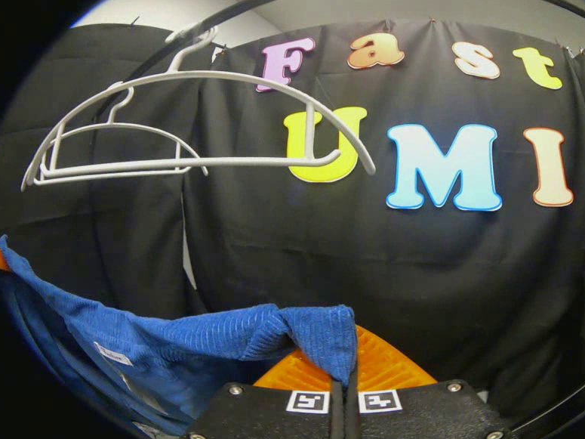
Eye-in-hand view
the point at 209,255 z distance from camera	28.0 in
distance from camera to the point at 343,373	3.2 in
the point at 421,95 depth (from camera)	17.4 in
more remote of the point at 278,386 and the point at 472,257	the point at 472,257
